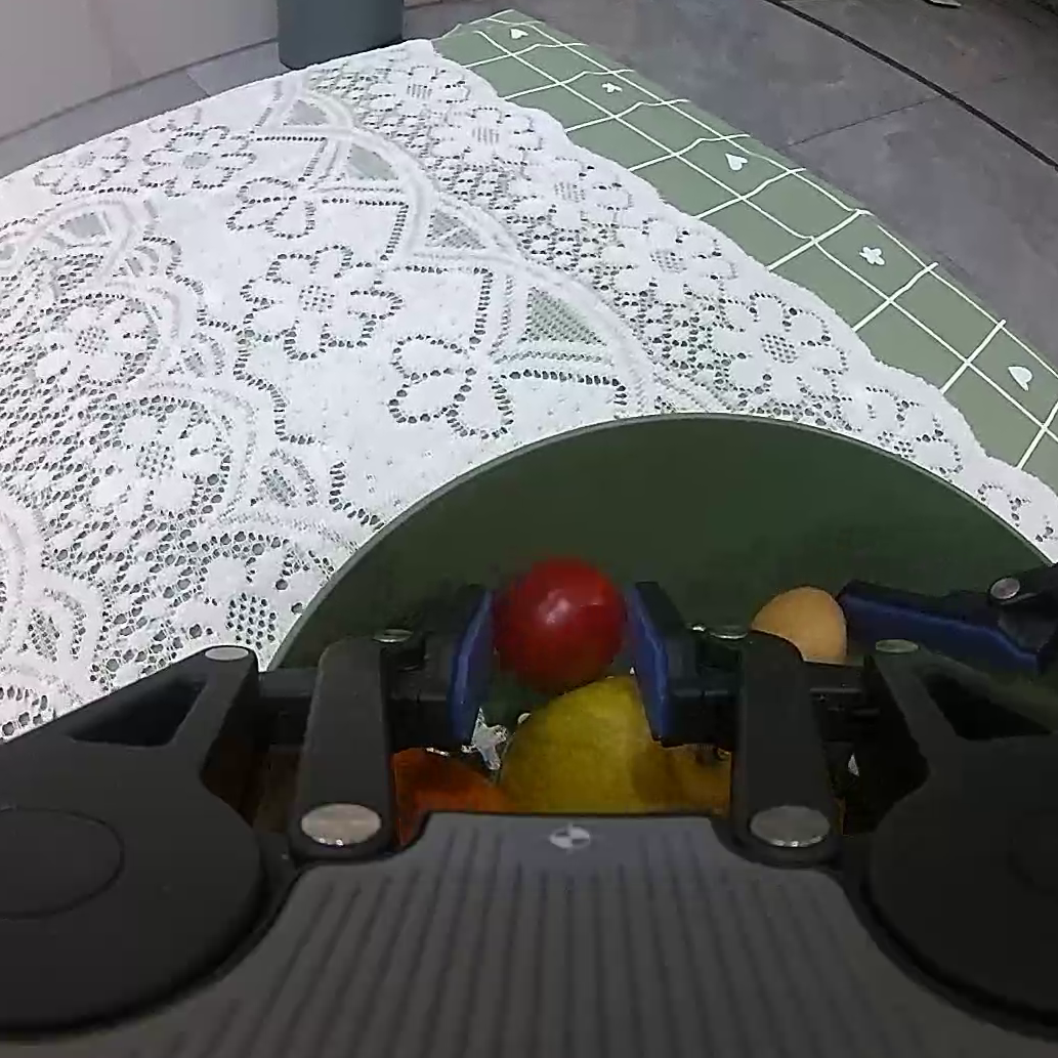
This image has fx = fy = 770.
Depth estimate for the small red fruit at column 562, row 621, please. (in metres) 0.149
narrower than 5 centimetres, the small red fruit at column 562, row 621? yes
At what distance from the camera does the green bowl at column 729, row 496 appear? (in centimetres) 18.0
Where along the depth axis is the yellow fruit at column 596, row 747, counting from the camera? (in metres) 0.137
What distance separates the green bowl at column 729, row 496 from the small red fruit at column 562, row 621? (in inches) 2.2
